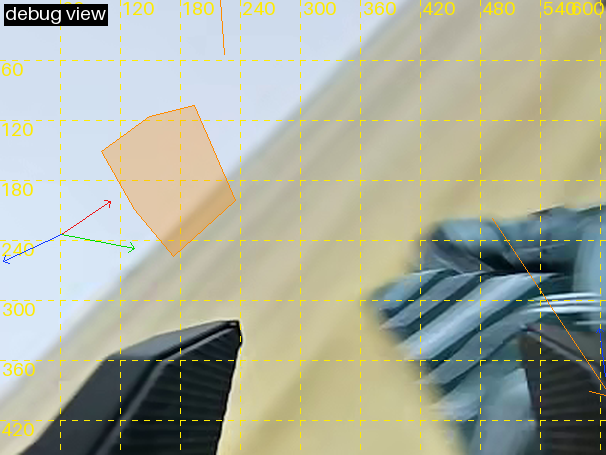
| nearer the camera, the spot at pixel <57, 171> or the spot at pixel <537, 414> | The spot at pixel <537, 414> |
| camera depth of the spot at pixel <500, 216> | 33.1 cm |
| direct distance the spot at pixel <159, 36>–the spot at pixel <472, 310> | 65.7 cm |
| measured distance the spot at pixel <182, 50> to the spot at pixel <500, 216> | 60.0 cm |
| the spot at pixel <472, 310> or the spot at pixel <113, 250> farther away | The spot at pixel <113, 250> |
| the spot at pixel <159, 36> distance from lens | 75.3 cm |
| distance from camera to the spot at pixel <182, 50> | 77.1 cm |
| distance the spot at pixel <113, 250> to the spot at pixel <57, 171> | 13.0 cm |
